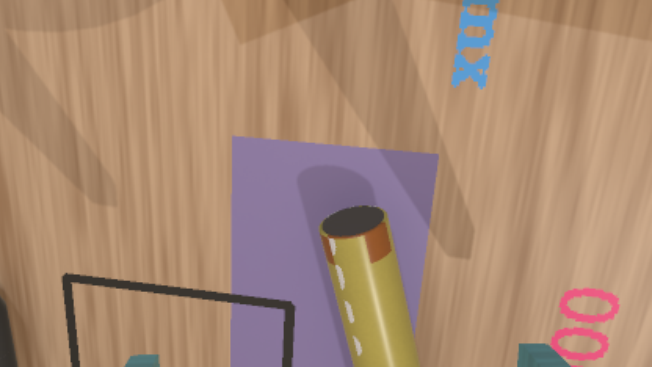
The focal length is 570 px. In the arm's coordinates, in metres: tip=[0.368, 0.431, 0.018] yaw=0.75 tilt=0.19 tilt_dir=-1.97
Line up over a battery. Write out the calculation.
Battery: at (375, 317)
Where the gripper would land: (345, 317)
Offset right in the picture: about 0.006 m
Offset up in the picture: about 0.002 m
Picture right, in the arm's axes = (cos(yaw), sin(yaw)) = (cos(0.75), sin(0.75)) = (0.732, 0.682)
Picture up, in the arm's axes = (-sin(yaw), cos(yaw)) = (-0.682, 0.732)
Move = offset right * picture right + offset up * picture up = 0.006 * (0.732, 0.682) + 0.002 * (-0.682, 0.732) = (0.003, 0.006) m
Goal = tip + move = (0.368, 0.431) + (0.003, 0.006) = (0.371, 0.437) m
Distance to move = sqrt(0.003^2 + 0.006^2) = 0.007 m
Lined up before moving (within 0.02 m)? 0.007 < 0.02, so yes
